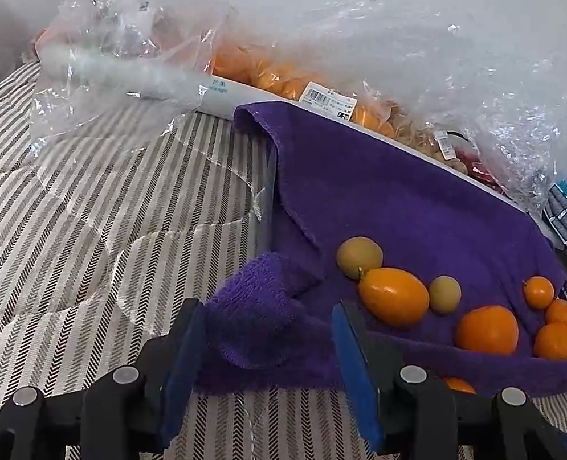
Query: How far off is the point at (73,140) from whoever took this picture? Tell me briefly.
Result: Depth: 8.2 inches.
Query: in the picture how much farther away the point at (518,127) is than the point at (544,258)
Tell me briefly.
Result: About 2.5 inches.
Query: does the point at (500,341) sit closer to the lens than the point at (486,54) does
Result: Yes.
